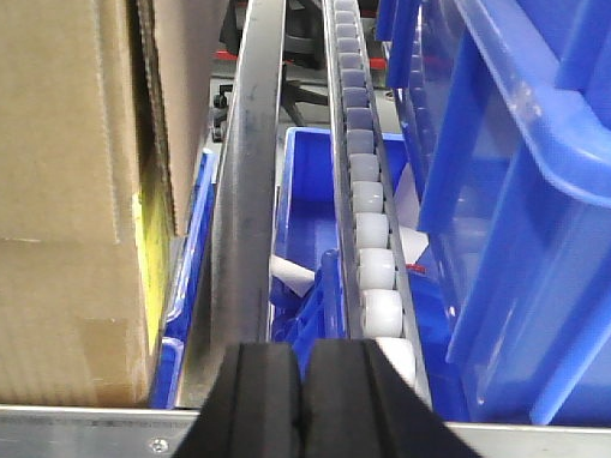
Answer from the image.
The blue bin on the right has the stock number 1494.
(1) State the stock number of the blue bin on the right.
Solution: The blue bin on the right has the stock number 1494.
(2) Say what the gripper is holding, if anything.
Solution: Nothing.
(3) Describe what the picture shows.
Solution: A dark gripper points at a metal rack with a track of white rollers, with cardboard boxes on the left and blue plastic bins on the right and below.
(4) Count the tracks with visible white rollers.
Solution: One.
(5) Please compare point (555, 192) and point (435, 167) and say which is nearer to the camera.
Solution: point (555, 192)
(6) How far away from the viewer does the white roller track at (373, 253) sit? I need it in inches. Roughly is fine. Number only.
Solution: 15
